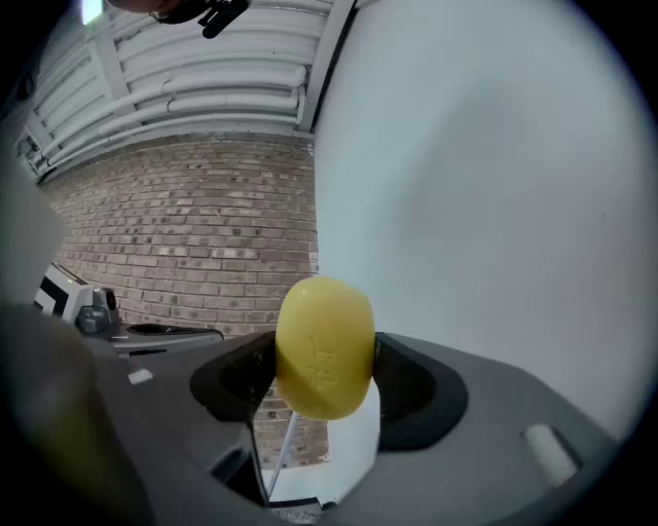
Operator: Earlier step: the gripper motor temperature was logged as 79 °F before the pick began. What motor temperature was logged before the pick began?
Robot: The logged gripper motor temperature was 79 °F.
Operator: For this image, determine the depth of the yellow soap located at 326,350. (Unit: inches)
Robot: It's roughly 2.8 in from the lens.
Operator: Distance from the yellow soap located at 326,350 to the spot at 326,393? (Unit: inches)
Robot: Somewhere around 1.1 in.
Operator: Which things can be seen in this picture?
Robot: A yellow soap-like object, gripper jaws, a brick wall, a white wall, and white pipes.
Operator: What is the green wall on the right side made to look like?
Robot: That wall is white and plain, not green.
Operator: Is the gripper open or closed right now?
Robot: The gripper is partly open, with its jaws closed around an object.
